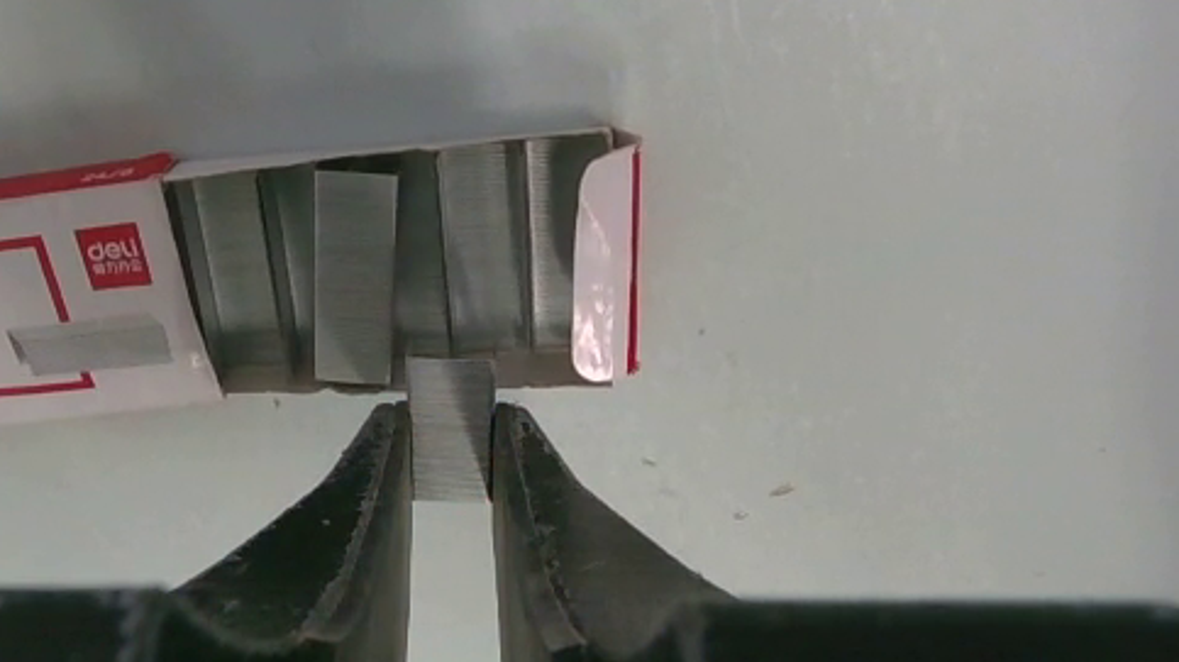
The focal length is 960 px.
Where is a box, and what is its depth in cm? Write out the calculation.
Pixel: (42, 296)
Endpoints: (192, 159), (210, 398)
Span in the image = √((210 - 192)² + (398 - 159)²) = 240 px
Physical span ≈ 3.8 cm
Distance from the camera = focal length × physical span / span in the image = 960 × 3.8 / 240 = 15.2 cm
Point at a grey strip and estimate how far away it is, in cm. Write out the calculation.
Pixel: (447, 389)
Endpoints: (450, 360), (450, 499)
Span in the image = 499 - 360 = 139 px
Physical span ≈ 2.2 cm
Distance from the camera = focal length × physical span / span in the image = 960 × 2.2 / 139 = 15.2 cm
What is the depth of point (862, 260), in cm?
15.0
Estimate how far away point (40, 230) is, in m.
0.145
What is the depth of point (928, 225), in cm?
14.7
